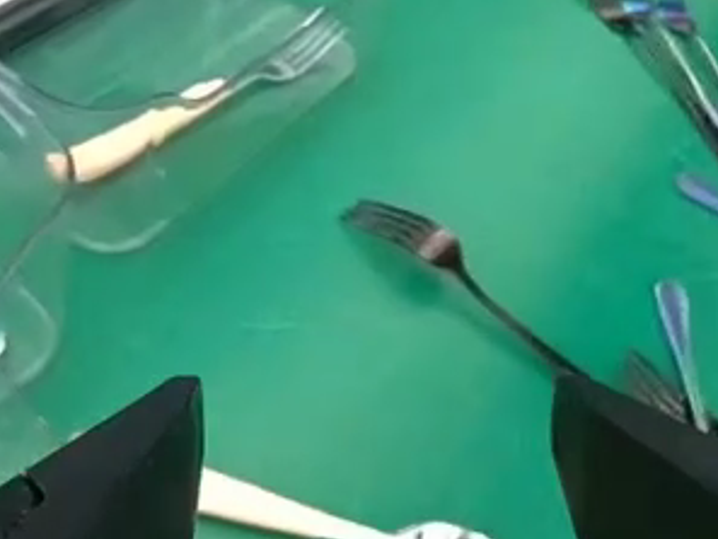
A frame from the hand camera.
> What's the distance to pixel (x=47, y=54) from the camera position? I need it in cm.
44.2 centimeters
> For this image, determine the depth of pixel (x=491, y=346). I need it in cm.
39.0 centimeters
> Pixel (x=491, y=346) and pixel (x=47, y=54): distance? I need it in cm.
29.9 centimeters
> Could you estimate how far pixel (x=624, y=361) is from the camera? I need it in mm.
404 millimeters
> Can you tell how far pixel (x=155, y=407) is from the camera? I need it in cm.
9.3 centimeters
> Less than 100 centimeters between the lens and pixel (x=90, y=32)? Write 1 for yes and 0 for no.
1
